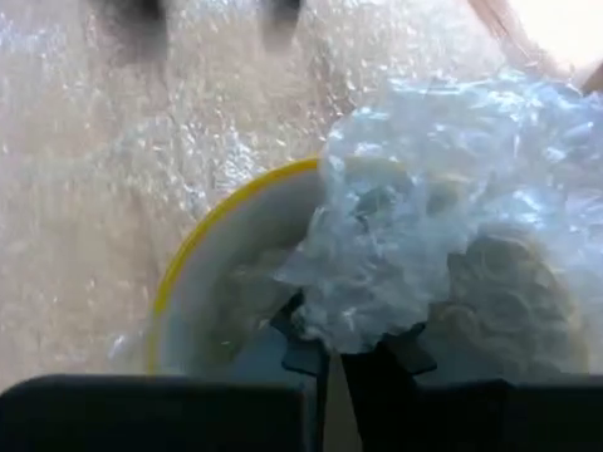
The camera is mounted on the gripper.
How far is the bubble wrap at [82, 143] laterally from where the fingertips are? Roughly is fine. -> 12 centimetres left
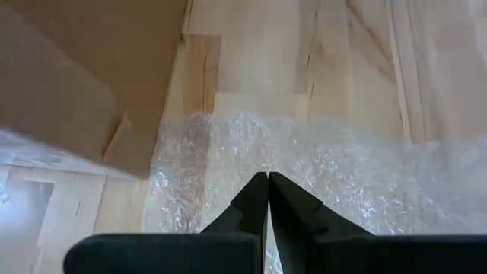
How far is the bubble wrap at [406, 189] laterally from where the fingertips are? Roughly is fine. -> 14 centimetres right
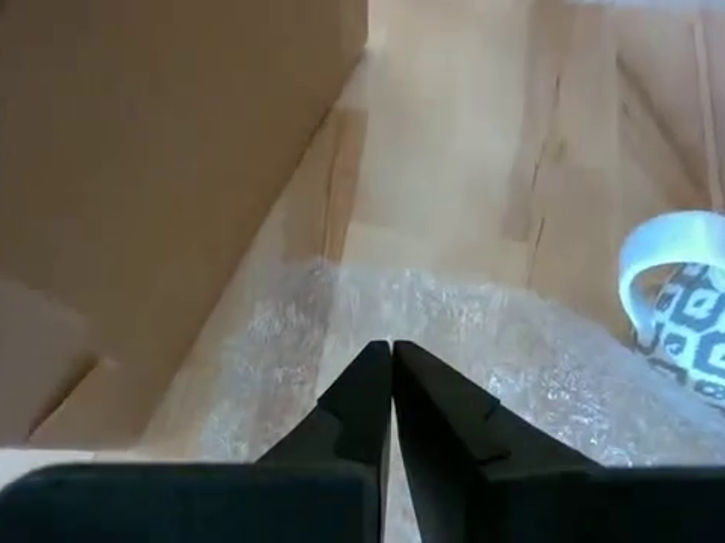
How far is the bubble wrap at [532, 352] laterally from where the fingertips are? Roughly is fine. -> 8 centimetres right
